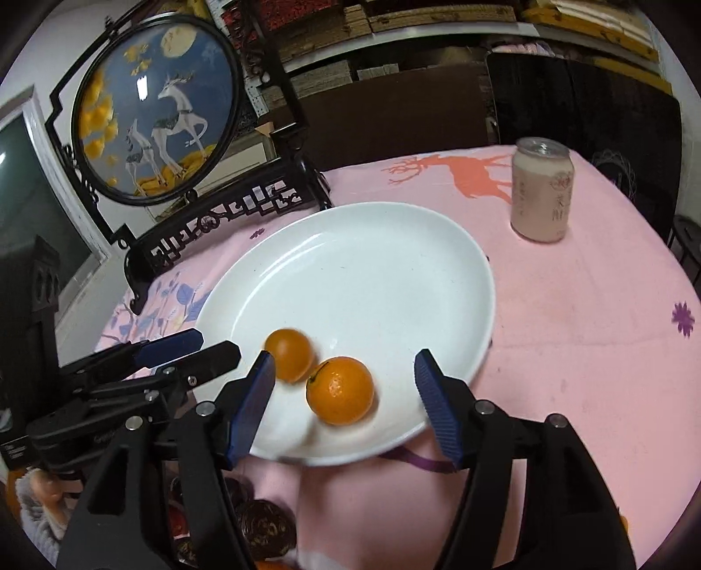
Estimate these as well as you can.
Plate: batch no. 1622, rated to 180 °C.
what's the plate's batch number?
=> 1622
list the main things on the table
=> white plate, two orange fruits, can, round framed deer picture
What distance is the surface at x=244, y=336 from the camera at? Round it.
=> Approx. 24 centimetres
Which is nearer to the camera, would you say: the surface at x=403, y=408 or the plate near x=373, y=263?
=> The surface at x=403, y=408
How far does the camera sit from the surface at x=305, y=461? Round it.
=> Approx. 12 centimetres
Tell me which of the surface at x=255, y=123 and the surface at x=210, y=273 is more distant from the lens.
=> The surface at x=255, y=123
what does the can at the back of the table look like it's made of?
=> metal
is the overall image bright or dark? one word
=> bright
